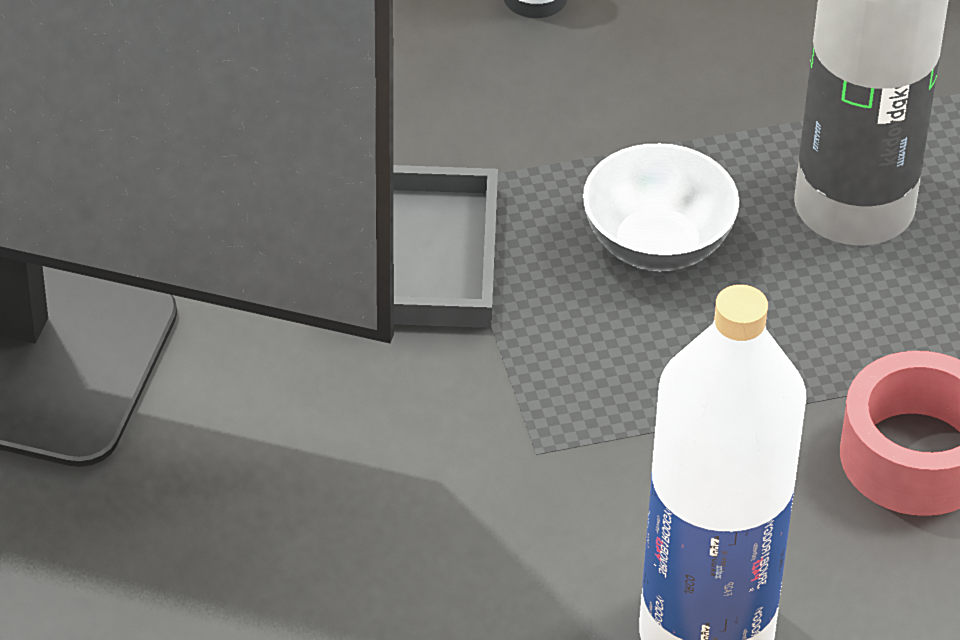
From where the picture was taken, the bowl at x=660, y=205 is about 2.49 meters away.
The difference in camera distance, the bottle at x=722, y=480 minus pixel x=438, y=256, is -0.39 meters.
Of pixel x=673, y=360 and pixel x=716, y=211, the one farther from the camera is pixel x=716, y=211.
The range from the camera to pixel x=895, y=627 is 2.24 meters.
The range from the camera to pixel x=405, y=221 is 2.47 meters.
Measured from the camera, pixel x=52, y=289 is 2.42 meters away.
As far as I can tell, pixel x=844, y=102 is 2.37 meters from the camera.
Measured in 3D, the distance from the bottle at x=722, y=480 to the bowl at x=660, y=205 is 0.46 meters.
